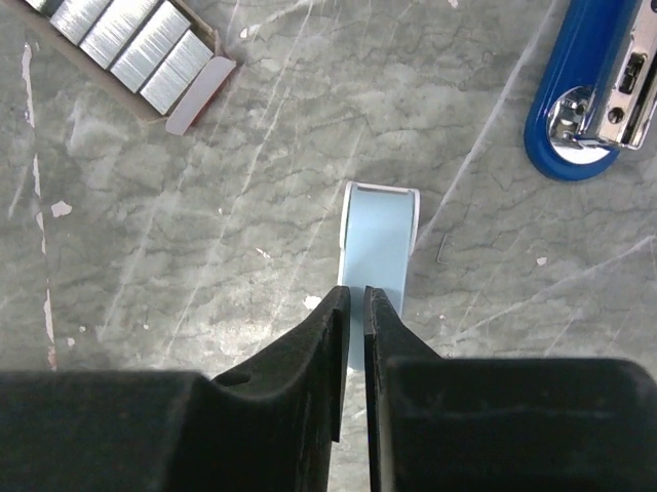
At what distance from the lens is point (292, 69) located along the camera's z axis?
0.565ft

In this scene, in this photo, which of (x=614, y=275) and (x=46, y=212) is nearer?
(x=614, y=275)

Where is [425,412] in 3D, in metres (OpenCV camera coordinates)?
(0.007, 0.012, 0.032)

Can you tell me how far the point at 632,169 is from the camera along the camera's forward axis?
165mm

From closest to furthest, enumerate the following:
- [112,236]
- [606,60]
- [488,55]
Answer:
[606,60] < [488,55] < [112,236]

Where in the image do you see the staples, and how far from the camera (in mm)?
(149,56), 171 mm

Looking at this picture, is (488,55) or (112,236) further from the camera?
(112,236)

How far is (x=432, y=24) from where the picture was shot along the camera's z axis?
162 millimetres

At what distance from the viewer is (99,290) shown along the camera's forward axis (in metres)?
0.204

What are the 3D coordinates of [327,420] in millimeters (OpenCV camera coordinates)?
(0, 34, 88)

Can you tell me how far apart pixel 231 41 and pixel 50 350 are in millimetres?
158

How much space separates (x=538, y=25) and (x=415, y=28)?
0.046 metres

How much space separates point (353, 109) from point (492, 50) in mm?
57

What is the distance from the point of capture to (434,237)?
0.181m

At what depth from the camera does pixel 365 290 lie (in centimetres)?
14.5

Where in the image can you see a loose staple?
[441,247]

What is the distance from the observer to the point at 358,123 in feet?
0.571

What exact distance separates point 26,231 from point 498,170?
199 millimetres

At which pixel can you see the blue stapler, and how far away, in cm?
(600, 92), 13.5 cm

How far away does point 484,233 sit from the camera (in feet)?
0.586
